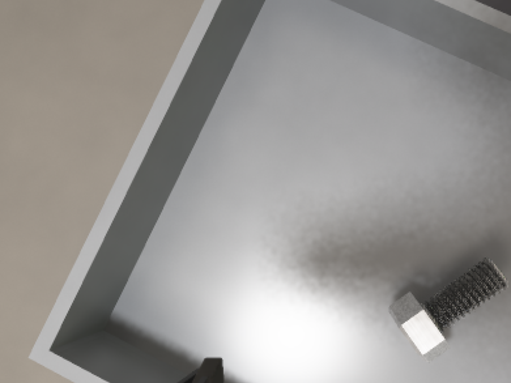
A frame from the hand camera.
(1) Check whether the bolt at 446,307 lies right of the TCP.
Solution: yes
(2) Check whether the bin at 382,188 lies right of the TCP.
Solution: yes
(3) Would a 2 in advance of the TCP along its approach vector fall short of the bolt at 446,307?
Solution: yes
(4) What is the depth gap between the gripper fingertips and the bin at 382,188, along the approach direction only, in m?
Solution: 0.141 m
